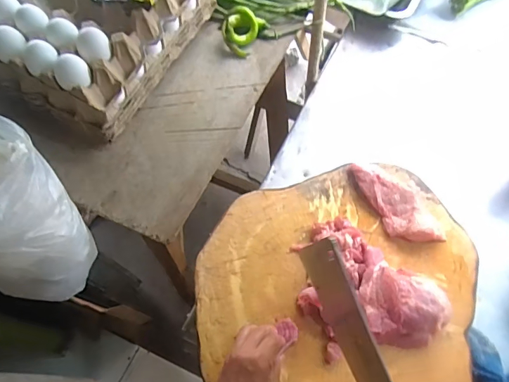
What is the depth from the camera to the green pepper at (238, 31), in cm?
65.5
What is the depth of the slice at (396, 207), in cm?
61.5
